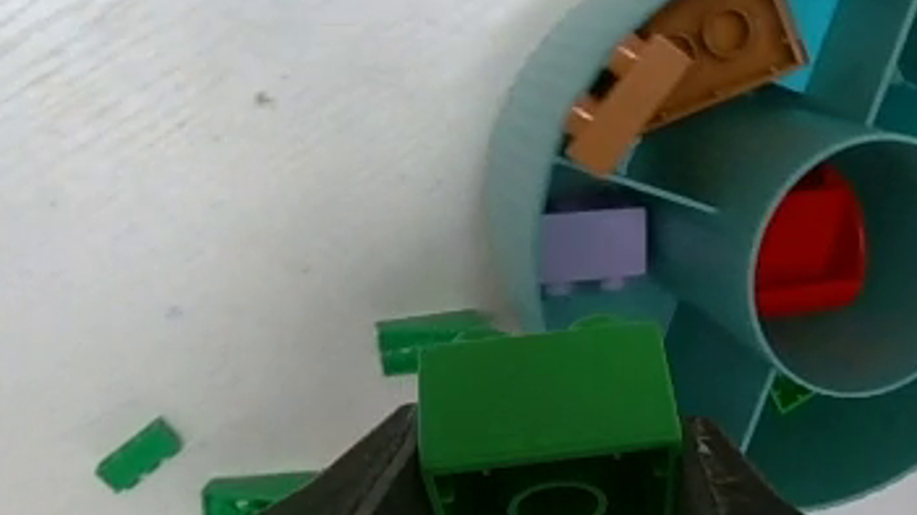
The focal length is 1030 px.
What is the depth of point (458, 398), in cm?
13.2
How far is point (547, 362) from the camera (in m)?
0.133
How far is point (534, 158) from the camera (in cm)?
24.4
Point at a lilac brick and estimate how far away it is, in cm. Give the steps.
Pixel: (599, 247)
Edge pixels: (590, 209), (595, 280)
Size in the image = √((595 - 590)² + (280 - 209)²) = 71 px
Real size ≈ 1.9 cm
Distance = focal length · real size / size in the image = 1030 · 1.9 / 71 = 27.6 cm
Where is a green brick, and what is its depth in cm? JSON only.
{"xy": [547, 430], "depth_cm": 12.8}
